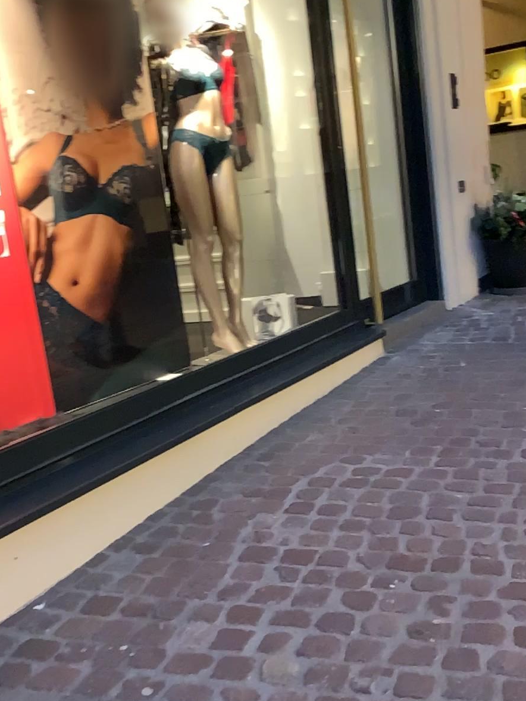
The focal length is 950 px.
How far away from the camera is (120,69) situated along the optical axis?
4.18 m

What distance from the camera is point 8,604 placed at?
2587 millimetres

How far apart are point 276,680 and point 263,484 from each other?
1.21 metres

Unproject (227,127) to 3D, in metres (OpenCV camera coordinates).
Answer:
(-0.17, -1.07, 4.54)

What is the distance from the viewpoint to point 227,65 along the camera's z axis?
4.61 meters

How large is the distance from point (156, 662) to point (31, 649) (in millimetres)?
350

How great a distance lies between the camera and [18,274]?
3.66 m

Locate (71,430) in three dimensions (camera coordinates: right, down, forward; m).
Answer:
(-0.64, 0.27, 3.13)

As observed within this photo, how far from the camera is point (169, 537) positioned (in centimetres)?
296

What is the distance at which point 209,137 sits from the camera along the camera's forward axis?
14.7 ft

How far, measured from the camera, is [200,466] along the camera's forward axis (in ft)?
11.2

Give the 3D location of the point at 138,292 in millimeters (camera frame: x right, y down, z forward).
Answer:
(-567, -262, 4297)

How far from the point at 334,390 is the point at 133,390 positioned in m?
0.90

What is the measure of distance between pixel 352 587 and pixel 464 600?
296mm

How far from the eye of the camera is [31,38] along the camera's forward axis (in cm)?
375

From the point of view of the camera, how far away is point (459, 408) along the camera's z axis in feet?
12.6
